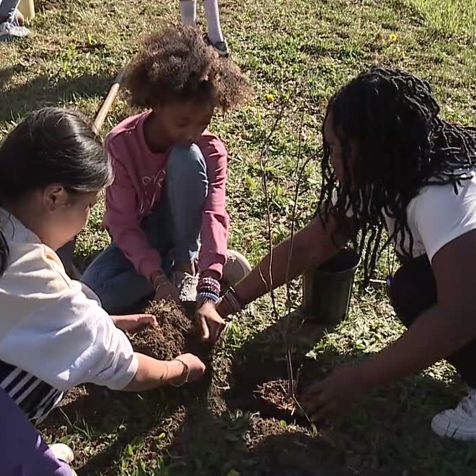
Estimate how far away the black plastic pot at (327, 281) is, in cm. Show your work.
Edges: (344, 248), (325, 324)
Physical span ≈ 27.9 cm
Apparent span = √((344 − 325)² + (324 − 248)²) = 78 px
Focal length ≈ 770 px
Depth = focal length × physical span / apparent span = 770 × 27.9 / 78 = 275.4 cm
